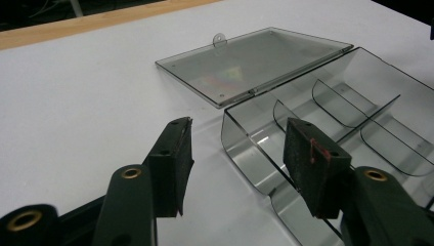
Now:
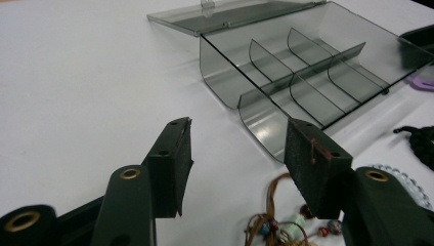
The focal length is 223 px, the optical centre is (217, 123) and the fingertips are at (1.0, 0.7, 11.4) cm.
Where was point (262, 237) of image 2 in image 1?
out of view
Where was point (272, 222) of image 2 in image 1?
out of view
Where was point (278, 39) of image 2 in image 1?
[303, 91]
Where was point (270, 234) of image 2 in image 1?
out of view
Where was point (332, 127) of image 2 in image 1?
out of view
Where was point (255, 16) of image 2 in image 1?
[282, 78]
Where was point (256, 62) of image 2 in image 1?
[279, 119]
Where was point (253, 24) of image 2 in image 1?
[280, 86]
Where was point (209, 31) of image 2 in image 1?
[234, 104]
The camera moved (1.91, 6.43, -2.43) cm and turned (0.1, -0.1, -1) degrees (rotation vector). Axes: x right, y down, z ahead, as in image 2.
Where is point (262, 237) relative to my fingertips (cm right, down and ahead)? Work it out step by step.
In image 1: out of view, so can't triangulate
Estimated depth ≈ 12.9 cm
Right of the camera = (x - centre x) × depth / focal length = (262 - 217) × 12.9 / 223 = 2.6 cm
Down from the camera = (y - centre y) × depth / focal length = (237 - 123) × 12.9 / 223 = 6.6 cm
Offset = (right, down, depth) - fingertips = (2.6, 6.6, 12.9) - (1.0, 0.7, 11.4) = (1.6, 5.9, 1.5) cm
Between the fingers? no
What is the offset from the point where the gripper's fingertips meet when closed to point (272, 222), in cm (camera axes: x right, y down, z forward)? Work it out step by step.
In image 1: out of view, so can't triangulate
Estimated depth ≈ 13.0 cm
Right of the camera = (x - centre x) × depth / focal length = (272 - 217) × 13.0 / 223 = 3.2 cm
Down from the camera = (y - centre y) × depth / focal length = (222 - 123) × 13.0 / 223 = 5.8 cm
Offset = (right, down, depth) - fingertips = (3.2, 5.8, 13.0) - (1.0, 0.7, 11.4) = (2.2, 5.1, 1.6) cm
Between the fingers? no
